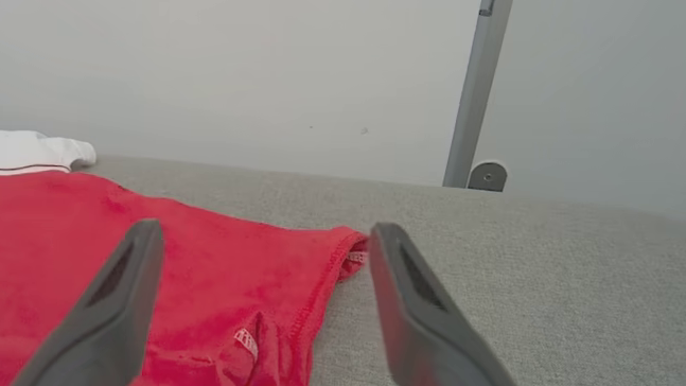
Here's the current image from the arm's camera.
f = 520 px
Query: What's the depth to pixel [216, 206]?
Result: 38.1 cm.
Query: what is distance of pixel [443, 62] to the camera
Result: 58.8 cm.
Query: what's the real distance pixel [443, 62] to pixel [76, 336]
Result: 56.0 cm.
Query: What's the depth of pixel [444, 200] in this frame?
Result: 41.9 cm.
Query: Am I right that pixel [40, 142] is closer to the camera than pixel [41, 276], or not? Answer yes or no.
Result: No.
